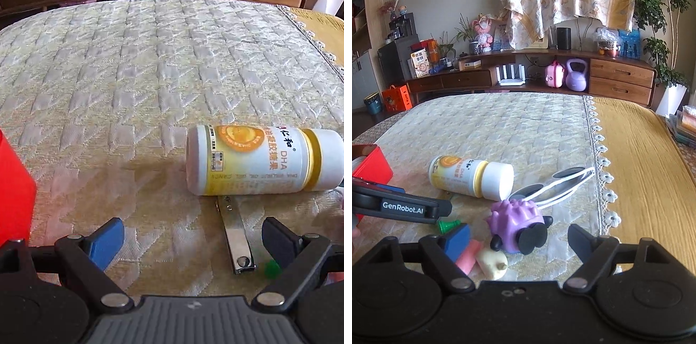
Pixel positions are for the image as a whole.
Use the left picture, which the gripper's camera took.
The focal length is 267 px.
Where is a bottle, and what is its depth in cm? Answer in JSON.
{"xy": [265, 160], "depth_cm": 15.1}
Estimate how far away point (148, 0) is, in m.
0.390
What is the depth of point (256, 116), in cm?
23.2
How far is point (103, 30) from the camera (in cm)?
32.0
